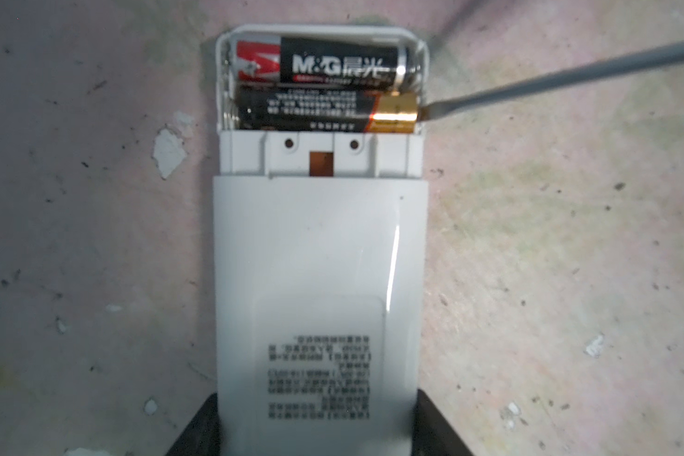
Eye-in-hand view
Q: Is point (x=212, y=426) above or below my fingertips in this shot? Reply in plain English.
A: Point (x=212, y=426) appears below the fingertips in the shot.
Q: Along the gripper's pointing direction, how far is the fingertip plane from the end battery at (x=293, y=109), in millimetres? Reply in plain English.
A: For the fingertips to be even with the end battery at (x=293, y=109), the arm must advance 18 millimetres.
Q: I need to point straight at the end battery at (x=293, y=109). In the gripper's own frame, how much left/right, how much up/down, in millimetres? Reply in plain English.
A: The in-plane displacement from the gripper axis to the end battery at (x=293, y=109) amounts to 4 millimetres left and 77 millimetres up.
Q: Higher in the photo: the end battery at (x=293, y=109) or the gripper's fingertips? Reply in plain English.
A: The end battery at (x=293, y=109) is higher in the photo.
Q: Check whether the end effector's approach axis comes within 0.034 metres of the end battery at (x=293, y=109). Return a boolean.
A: False
